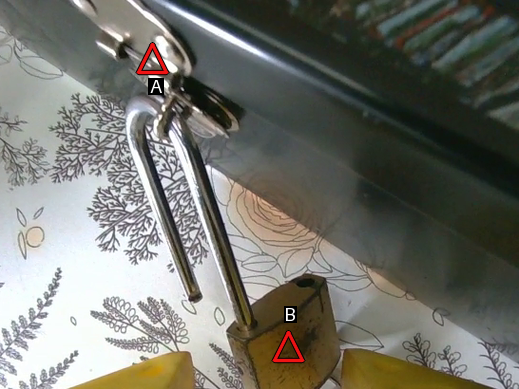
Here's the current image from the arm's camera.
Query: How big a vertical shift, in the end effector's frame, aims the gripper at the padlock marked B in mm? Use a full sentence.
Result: In the wrist view, the vertical jog that puts the tool tip in line with the padlock marked B is 10 mm up.
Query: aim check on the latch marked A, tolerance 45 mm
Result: nope
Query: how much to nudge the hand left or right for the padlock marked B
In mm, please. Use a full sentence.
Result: The lateral offset of the padlock marked B from the gripper fingertips is 5 mm right.
